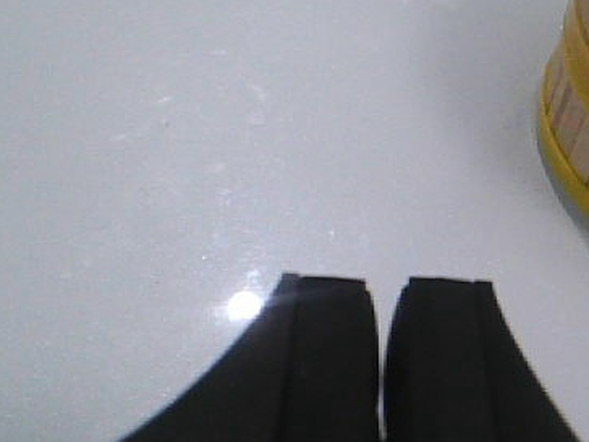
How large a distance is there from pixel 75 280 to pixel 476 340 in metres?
0.289

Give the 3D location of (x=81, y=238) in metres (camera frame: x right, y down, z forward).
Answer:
(-0.096, 0.007, 0.376)

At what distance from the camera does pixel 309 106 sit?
433 millimetres

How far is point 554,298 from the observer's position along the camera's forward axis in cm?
35.9

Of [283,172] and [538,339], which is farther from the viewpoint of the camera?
[283,172]

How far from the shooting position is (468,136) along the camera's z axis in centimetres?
42.1

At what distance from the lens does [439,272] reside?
0.368 meters

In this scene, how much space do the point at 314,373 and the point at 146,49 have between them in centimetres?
39.2

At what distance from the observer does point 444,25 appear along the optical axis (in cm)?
48.0

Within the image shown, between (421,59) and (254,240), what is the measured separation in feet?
0.535

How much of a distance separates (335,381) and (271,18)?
0.414m

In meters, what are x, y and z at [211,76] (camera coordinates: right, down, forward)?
(-0.046, -0.080, 0.445)

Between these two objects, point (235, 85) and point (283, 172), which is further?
point (235, 85)

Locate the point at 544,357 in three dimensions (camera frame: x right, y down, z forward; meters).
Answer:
(0.109, 0.059, 0.342)

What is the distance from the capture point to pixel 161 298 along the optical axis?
0.358 meters

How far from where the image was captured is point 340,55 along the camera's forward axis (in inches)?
18.09

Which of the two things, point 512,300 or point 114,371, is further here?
point 512,300

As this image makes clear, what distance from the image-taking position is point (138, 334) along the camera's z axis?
0.347 meters

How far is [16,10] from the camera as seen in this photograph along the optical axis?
476mm

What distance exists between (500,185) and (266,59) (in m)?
0.154

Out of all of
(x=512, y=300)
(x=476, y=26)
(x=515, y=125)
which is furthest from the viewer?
(x=476, y=26)

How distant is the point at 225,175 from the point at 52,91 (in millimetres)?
109

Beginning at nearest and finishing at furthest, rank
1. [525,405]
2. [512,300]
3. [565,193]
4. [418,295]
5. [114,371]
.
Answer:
[525,405], [418,295], [114,371], [512,300], [565,193]
